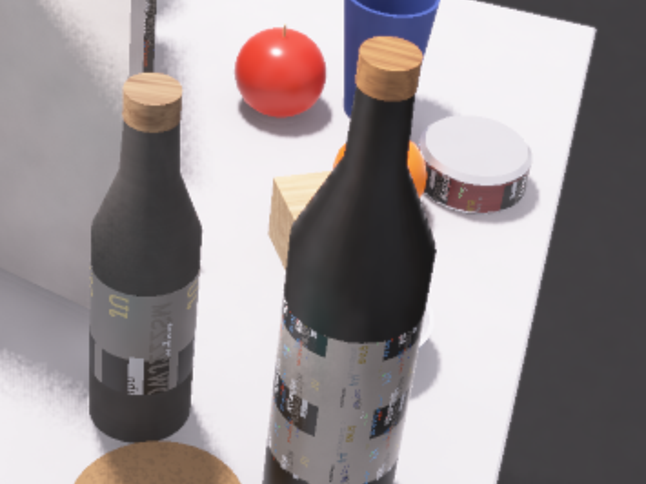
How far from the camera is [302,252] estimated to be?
790 millimetres

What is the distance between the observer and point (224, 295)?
1.05m

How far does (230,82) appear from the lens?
1244 mm

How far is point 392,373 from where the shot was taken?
82.5cm

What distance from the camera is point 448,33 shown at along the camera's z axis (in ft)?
4.39

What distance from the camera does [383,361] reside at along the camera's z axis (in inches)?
32.05

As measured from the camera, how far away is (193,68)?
4.115 feet

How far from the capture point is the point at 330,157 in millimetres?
1180
